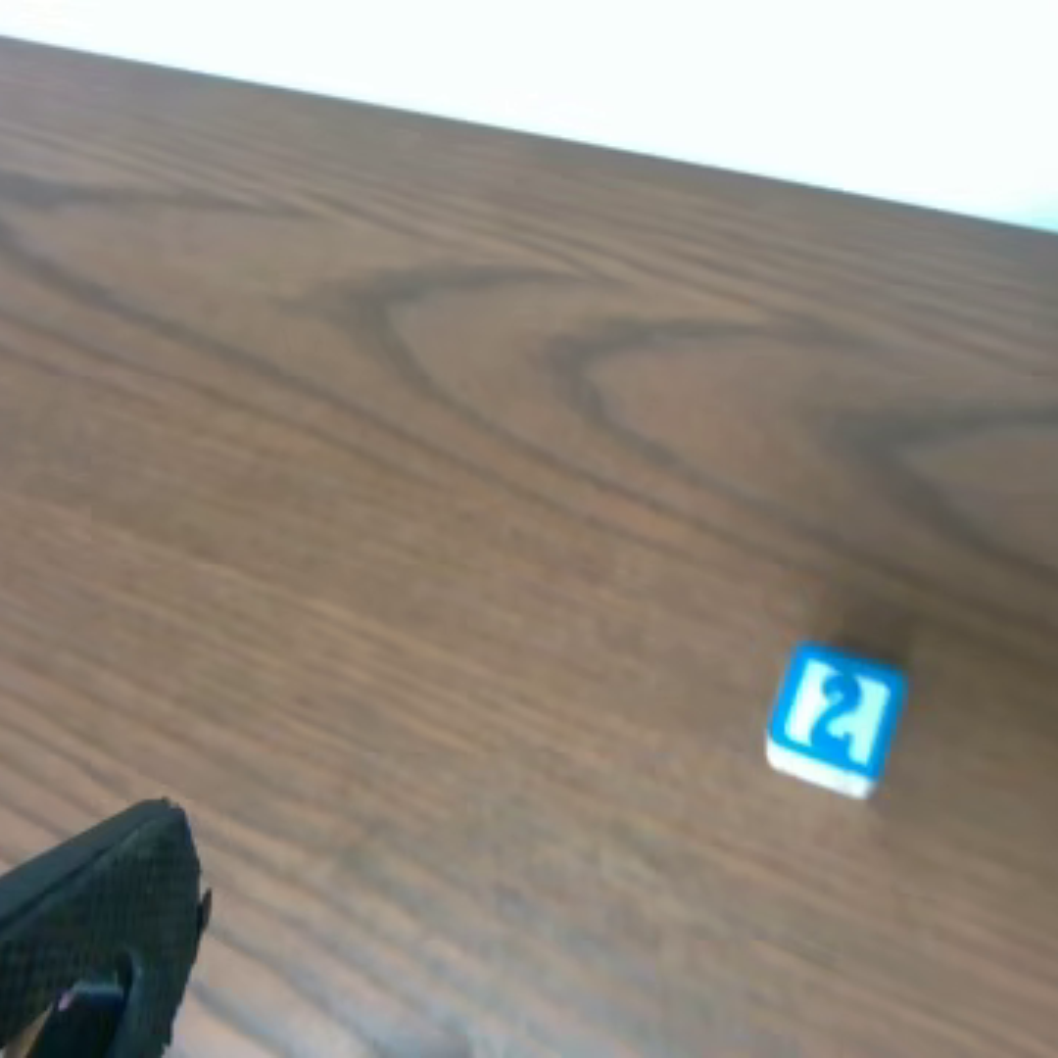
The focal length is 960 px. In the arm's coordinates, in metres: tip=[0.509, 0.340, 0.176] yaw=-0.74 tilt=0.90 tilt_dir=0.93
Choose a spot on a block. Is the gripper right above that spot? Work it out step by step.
Block: pixel (841, 692)
Spot straight below the gripper: (733, 958)
Error right in the image ≈ 0.033 m
Error up in the image ≈ 0.062 m
Image right, in the arm's axes = (cos(yaw), sin(yaw)) = (cos(-0.74), sin(-0.74)) = (0.738, -0.674)
Image up, in the arm's axes = (-sin(yaw), cos(yaw)) = (0.674, 0.738)
Move = error right × image right + error up × image up = 0.033 × (0.738, -0.674) + 0.062 × (0.674, 0.738) = (0.066, 0.024) m
Target = tip + move = (0.509, 0.340) + (0.066, 0.024) = (0.575, 0.364) m
Length of the move = √(0.066² + 0.024²) = 0.070 m
Lined up (within 0.02 m)? 0.070 ≥ 0.02, so no
